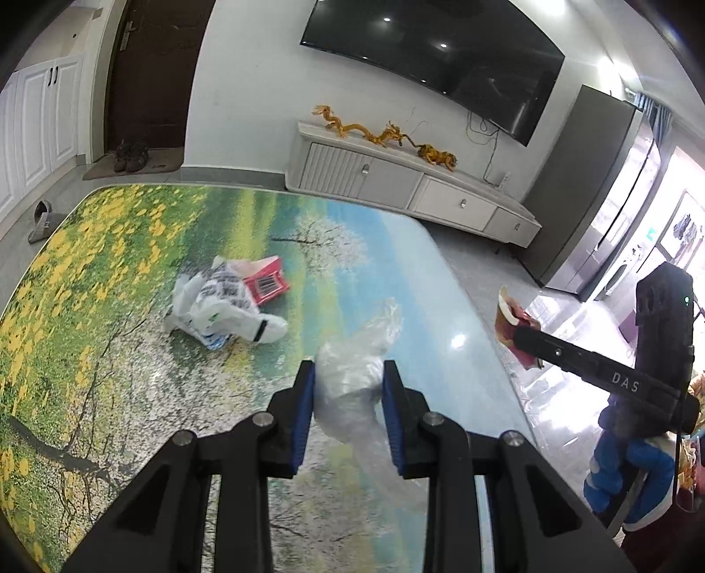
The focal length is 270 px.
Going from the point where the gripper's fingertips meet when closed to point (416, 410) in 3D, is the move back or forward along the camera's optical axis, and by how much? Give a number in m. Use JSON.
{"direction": "back", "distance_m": 0.046}

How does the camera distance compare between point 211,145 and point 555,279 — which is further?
point 555,279

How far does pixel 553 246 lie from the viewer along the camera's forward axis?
1.573m

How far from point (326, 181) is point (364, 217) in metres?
0.859

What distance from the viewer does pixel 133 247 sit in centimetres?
22.4

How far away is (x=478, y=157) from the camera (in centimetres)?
147.4

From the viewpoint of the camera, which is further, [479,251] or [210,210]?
[479,251]

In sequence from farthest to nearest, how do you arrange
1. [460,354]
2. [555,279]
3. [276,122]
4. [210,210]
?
[555,279], [276,122], [210,210], [460,354]

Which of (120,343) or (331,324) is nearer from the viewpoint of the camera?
(120,343)

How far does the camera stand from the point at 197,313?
15.8 cm

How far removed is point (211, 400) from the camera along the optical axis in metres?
0.160

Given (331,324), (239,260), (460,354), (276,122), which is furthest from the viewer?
(276,122)

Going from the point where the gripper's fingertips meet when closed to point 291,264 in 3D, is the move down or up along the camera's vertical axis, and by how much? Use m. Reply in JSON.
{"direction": "up", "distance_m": 0.069}

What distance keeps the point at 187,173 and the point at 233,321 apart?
1487 mm

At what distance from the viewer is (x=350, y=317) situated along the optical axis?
25.5 cm

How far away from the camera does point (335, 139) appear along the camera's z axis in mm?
1018

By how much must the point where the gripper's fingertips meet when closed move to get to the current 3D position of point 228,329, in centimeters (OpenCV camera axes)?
(-8.3, -1.3, 4.3)

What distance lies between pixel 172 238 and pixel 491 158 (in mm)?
1919

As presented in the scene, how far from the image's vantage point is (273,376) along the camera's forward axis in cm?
19.0

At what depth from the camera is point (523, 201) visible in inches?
71.16

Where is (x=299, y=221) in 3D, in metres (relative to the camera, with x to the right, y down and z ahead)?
(-0.065, -0.101, 0.345)

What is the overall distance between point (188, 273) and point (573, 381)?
173.5 cm

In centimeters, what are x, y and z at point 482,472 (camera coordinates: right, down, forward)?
(4.1, 5.4, 6.3)

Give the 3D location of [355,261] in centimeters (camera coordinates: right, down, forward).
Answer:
(0.8, -4.3, 32.1)

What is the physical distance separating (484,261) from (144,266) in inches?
70.11

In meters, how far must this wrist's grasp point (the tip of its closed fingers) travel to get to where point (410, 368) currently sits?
0.121

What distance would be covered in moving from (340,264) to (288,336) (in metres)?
0.119
